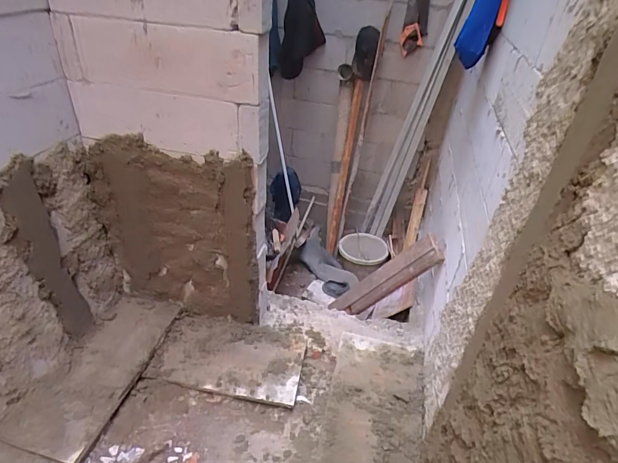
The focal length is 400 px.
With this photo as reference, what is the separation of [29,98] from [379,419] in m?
1.513

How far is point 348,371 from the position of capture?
5.158ft

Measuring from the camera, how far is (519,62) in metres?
1.086

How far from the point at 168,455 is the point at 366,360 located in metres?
0.789

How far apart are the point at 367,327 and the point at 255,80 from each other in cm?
116.3

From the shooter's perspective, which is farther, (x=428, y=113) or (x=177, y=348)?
(x=428, y=113)

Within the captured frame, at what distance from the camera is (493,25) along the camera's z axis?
128.4cm

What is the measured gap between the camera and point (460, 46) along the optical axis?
1.328 m

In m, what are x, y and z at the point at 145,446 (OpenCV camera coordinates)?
(-0.568, 0.746, 1.400)

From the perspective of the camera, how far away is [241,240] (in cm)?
148.4

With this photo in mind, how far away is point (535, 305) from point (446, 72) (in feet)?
4.444

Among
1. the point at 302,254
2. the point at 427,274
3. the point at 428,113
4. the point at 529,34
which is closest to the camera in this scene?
the point at 529,34

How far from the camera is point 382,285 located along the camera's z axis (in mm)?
1790

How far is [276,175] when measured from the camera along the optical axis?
2.527 m

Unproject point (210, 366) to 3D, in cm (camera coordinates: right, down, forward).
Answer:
(-39.8, 54.5, 162.0)

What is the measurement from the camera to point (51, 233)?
4.588 ft

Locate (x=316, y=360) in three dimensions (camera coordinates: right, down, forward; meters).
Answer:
(0.033, 0.554, 1.722)

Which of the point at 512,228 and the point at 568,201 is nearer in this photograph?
the point at 568,201

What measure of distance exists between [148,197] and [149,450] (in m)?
0.893

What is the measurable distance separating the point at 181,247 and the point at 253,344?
0.496 m

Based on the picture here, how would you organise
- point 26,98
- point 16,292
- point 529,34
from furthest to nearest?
point 16,292 > point 26,98 > point 529,34

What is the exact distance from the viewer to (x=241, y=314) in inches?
67.76

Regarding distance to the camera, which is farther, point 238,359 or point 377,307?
point 377,307
